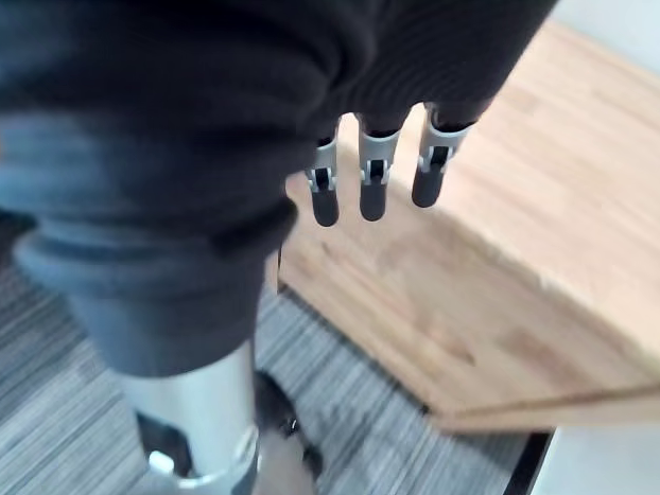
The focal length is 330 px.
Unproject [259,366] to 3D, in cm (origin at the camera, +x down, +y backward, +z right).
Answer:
(22.4, -61.4, -13.3)

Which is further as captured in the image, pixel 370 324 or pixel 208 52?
pixel 370 324

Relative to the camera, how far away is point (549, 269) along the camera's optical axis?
0.24m

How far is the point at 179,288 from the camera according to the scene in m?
0.06

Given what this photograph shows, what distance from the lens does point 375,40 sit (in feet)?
0.21

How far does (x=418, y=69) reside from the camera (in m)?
0.08

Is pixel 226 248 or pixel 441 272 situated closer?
pixel 226 248

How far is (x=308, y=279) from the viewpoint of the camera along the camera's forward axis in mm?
551

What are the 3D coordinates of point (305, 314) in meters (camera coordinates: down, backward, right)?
(0.138, -0.678, -0.052)

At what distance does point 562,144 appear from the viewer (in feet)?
1.03

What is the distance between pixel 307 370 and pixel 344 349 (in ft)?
0.29

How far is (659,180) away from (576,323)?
0.20 meters

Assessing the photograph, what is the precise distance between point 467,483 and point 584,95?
648 mm

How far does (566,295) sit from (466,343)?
5.23 inches

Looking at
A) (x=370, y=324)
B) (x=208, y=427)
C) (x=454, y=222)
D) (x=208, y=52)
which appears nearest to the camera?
(x=208, y=52)

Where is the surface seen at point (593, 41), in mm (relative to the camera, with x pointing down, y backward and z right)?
(-251, -433, 321)

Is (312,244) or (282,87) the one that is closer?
(282,87)

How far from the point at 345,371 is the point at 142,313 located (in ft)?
2.10

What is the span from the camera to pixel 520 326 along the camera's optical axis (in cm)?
27.1

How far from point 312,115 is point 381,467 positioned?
68.8 centimetres

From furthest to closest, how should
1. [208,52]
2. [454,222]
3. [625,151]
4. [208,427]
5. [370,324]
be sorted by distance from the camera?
[370,324] > [625,151] > [454,222] > [208,427] > [208,52]

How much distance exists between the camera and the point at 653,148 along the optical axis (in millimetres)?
348

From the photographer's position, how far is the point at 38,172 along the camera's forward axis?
0.05 metres
